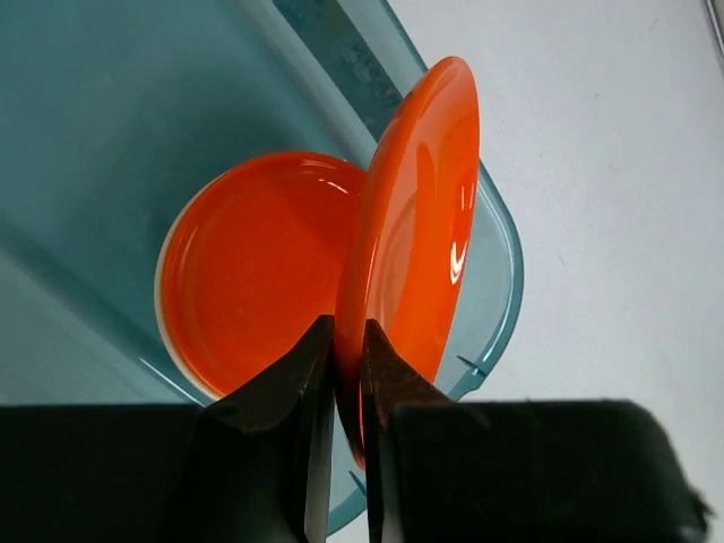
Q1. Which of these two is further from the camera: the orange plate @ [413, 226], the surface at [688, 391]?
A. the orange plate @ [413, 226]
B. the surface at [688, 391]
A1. B

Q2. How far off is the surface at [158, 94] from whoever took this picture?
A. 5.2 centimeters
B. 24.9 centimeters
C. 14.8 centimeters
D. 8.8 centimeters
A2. B

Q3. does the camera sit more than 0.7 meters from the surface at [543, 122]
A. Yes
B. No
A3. B

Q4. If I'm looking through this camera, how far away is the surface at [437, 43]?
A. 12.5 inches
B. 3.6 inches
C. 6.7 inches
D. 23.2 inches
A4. A

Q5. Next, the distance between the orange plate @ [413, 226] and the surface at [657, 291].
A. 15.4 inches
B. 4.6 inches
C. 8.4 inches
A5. A

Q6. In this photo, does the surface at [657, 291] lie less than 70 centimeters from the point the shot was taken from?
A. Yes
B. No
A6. A

